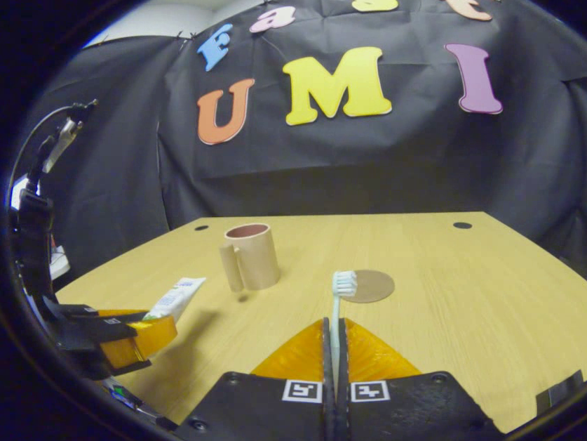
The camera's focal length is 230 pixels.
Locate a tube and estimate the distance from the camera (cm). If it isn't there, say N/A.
(177, 299), 21 cm
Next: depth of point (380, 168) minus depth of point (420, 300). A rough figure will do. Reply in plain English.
Point (380, 168) is farther from the camera than point (420, 300) by 40 cm.
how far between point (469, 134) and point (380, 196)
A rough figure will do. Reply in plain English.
Point (469, 134) and point (380, 196) sit about 38 cm from each other.
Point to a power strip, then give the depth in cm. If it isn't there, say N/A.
N/A
